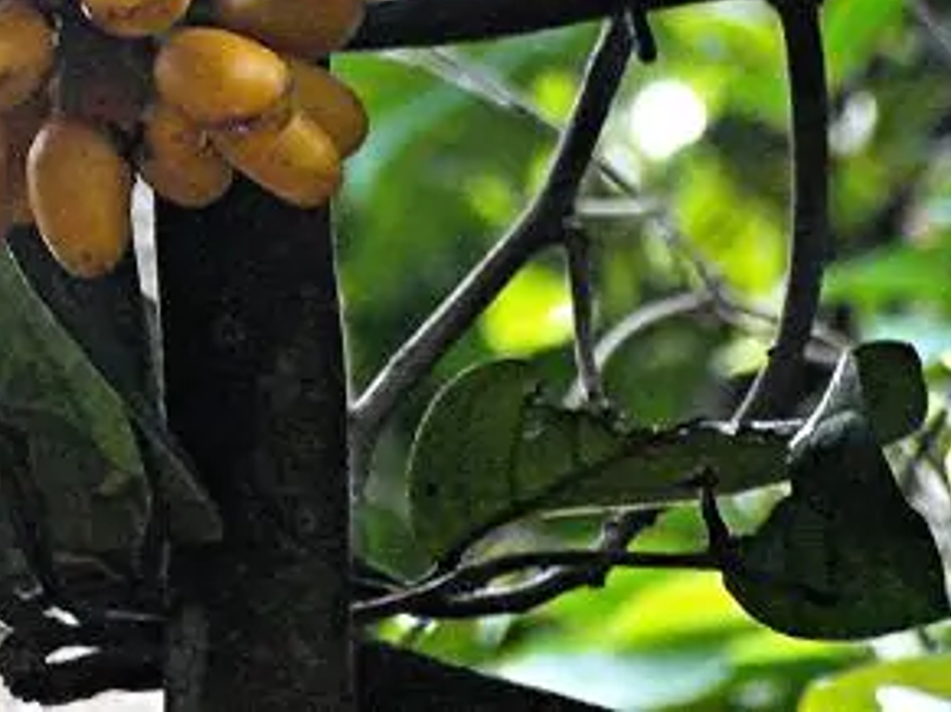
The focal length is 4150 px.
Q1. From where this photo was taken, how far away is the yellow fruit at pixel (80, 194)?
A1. ~66.2 centimetres

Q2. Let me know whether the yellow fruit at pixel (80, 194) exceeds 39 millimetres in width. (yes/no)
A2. No

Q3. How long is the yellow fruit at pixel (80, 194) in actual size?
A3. ~2.6 centimetres

